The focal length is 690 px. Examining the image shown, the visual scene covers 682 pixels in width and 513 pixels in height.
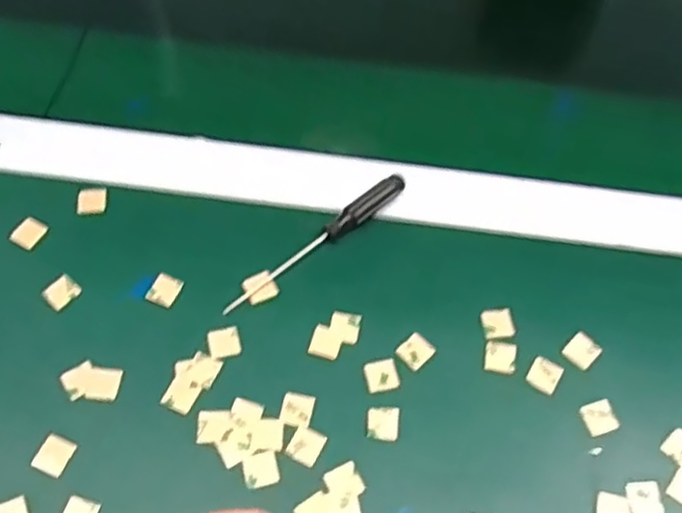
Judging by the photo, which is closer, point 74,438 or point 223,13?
point 74,438

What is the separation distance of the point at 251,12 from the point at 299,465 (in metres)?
0.86

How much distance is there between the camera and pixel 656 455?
348mm

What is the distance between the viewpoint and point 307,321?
377 millimetres

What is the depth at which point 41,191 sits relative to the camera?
1.355 ft

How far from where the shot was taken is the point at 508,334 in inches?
14.92

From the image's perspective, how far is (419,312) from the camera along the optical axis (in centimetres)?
38.2

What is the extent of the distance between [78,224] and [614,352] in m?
0.31

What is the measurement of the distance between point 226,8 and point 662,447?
2.892 feet

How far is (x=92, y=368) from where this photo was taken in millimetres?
357

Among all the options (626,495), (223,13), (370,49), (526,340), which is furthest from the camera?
(370,49)

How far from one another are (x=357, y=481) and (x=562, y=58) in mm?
971

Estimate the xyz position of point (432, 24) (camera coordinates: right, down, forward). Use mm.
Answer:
(150, -383, 1139)

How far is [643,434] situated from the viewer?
0.35 meters

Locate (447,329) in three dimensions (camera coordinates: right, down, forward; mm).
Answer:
(58, 40, 378)

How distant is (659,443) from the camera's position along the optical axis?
35.2 cm

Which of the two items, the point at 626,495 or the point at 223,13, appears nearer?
the point at 626,495

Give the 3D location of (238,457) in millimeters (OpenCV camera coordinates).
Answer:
(-50, 98, 337)

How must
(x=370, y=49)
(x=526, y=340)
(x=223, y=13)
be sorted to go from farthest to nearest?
(x=370, y=49) > (x=223, y=13) > (x=526, y=340)

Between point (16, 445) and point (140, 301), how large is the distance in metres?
0.09

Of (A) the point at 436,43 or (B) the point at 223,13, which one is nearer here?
(B) the point at 223,13

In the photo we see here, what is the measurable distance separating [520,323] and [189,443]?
188 mm

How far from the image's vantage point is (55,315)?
0.37m
